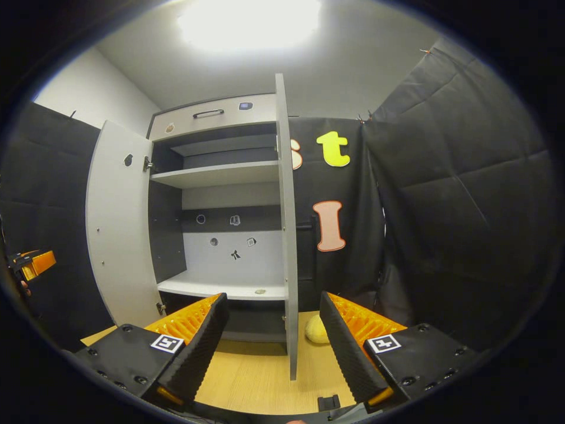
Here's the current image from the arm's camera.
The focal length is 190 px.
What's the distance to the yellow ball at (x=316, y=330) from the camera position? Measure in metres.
Close to 0.603 metres.

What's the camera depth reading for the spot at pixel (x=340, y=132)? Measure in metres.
Roughly 1.121 metres.

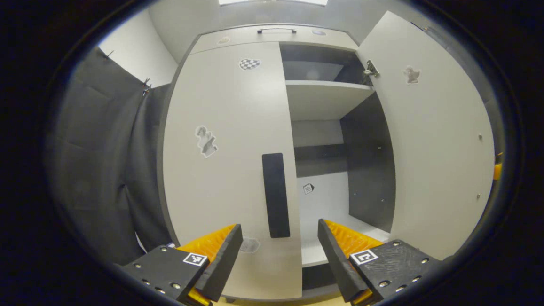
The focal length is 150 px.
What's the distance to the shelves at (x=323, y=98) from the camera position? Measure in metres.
Close to 0.372 metres.

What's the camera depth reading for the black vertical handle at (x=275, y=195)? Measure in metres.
Roughly 0.206 metres.

